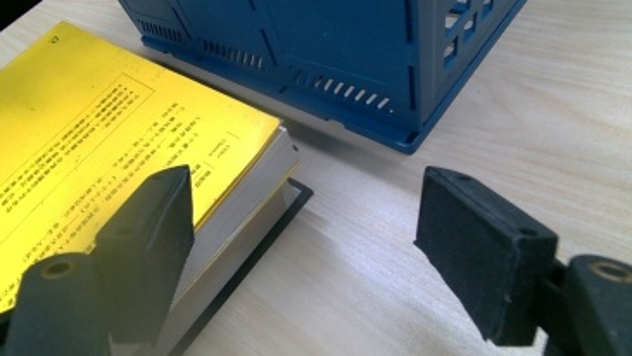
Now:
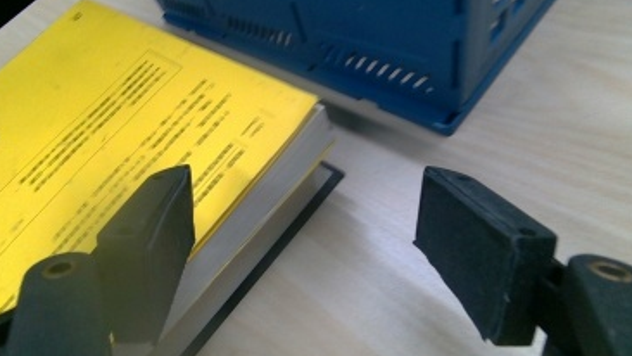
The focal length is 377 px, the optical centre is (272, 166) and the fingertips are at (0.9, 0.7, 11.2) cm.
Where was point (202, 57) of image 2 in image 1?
[174, 81]
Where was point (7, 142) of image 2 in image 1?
out of view
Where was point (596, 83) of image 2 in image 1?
[542, 105]
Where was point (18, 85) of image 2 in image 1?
out of view
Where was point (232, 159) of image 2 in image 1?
[199, 179]
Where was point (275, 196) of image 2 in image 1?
[242, 213]
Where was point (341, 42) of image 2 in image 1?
[308, 66]
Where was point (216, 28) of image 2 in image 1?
[192, 51]
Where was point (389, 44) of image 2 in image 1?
[353, 68]
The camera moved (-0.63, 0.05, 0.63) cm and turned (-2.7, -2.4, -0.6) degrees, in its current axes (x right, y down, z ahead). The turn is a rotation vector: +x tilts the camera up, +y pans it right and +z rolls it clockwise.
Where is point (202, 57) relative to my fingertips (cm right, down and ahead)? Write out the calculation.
Match in image 1: (174, 81)
Lens distortion: small, but the point shifts too little to triangulate reliably
Estimated depth ≈ 17.0 cm
Right of the camera = (x - centre x) · depth / focal length = (202 - 272) · 17.0 / 377 = -3.2 cm
Down from the camera = (y - centre y) · depth / focal length = (57 - 166) · 17.0 / 377 = -4.9 cm
From the fingertips = (right, down, depth) - fingertips = (-3.2, -4.9, 17.0) - (0.9, 0.7, 11.2) = (-4.1, -5.6, 5.8) cm
Between the fingers? no
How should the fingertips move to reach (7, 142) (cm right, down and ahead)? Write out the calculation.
Match in image 1: out of view, so can't triangulate
Estimated depth ≈ 19.0 cm
Right of the camera = (x - centre x) · depth / focal length = (7 - 272) · 19.0 / 377 = -13.4 cm
Down from the camera = (y - centre y) · depth / focal length = (142 - 166) · 19.0 / 377 = -1.2 cm
From the fingertips = (right, down, depth) - fingertips = (-13.4, -1.2, 19.0) - (0.9, 0.7, 11.2) = (-14.3, -1.9, 7.8) cm
Between the fingers? no
